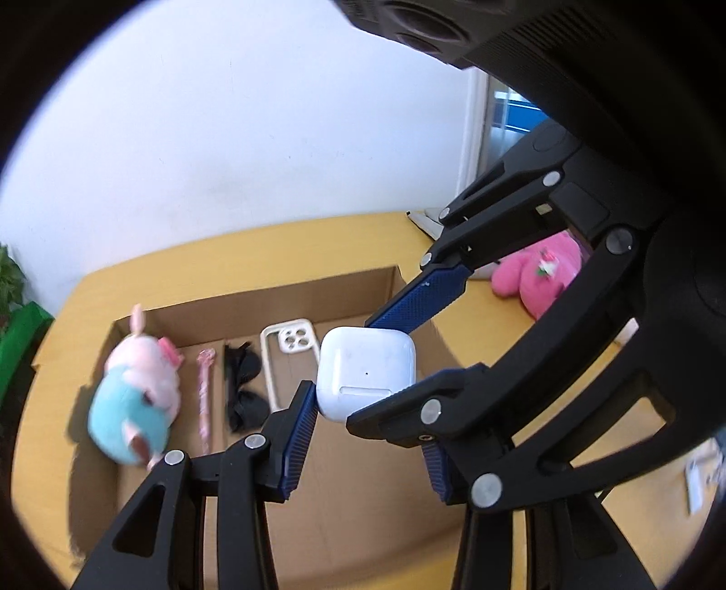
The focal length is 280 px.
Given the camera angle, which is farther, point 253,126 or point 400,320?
point 253,126

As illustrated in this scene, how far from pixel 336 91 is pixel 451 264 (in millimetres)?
714

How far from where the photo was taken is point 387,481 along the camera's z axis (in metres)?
0.249

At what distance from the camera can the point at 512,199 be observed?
0.269ft

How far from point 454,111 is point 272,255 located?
697 mm

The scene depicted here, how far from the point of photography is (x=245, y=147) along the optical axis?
22.62 inches

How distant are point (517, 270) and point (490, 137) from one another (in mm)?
573

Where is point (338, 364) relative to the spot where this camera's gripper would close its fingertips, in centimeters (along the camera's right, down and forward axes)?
(-1.1, -1.3, -1.8)

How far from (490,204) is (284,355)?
0.335 meters

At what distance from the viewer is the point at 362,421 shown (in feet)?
0.290

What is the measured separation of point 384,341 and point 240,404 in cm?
25.5

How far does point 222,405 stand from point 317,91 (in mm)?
717

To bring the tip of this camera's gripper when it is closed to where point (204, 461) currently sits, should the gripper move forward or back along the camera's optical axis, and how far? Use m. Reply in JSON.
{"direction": "back", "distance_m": 0.064}

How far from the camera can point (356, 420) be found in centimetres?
9.1

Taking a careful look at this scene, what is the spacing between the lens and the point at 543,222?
0.080m

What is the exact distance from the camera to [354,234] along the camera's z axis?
2.263 feet

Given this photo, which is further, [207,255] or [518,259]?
[207,255]

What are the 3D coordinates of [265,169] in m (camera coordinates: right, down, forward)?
(-0.260, -0.374, 0.633)

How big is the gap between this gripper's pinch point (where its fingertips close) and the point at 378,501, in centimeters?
18.4

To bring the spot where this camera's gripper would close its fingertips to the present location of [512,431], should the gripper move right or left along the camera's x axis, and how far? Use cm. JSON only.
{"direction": "right", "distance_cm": 3.4}

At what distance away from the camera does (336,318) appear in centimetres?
43.2

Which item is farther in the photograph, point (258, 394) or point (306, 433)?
point (258, 394)

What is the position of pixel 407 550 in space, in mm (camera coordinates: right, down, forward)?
(40, 226, 191)

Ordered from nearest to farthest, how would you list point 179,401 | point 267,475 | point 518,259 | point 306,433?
point 267,475 → point 306,433 → point 179,401 → point 518,259

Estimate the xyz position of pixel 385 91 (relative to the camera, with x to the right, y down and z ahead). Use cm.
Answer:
(5.6, -59.7, 58.4)

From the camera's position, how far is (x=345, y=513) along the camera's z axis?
220 mm

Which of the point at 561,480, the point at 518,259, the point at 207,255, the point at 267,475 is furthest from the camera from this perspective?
the point at 207,255
